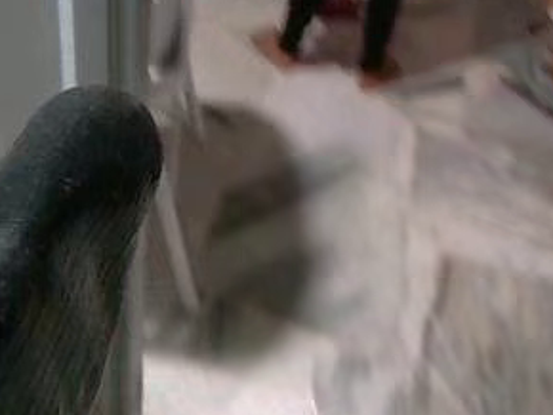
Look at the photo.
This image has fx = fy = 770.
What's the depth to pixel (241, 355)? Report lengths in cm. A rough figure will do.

about 108 cm

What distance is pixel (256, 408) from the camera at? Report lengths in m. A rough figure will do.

about 1.03 m

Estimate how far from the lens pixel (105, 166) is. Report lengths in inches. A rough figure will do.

about 4 in

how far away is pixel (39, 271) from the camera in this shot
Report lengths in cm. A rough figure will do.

about 7 cm

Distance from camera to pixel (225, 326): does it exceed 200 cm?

no

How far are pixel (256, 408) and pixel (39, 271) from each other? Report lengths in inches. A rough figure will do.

about 39 in

